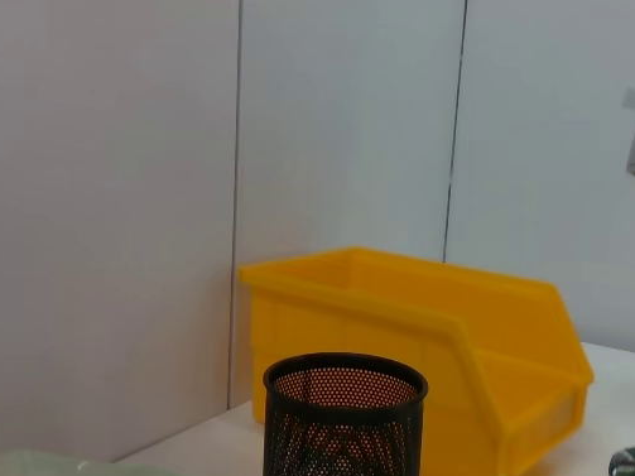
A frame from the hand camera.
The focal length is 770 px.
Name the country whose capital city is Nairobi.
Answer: Kenya
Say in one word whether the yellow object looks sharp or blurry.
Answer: blurry
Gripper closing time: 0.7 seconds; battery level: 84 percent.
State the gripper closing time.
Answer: 0.7 seconds
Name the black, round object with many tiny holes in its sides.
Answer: a mesh pen holder
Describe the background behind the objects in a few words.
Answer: plain, pale panels
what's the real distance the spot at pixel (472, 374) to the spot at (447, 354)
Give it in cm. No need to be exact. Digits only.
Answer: 2
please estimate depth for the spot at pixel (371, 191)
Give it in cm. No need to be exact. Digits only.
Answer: 74
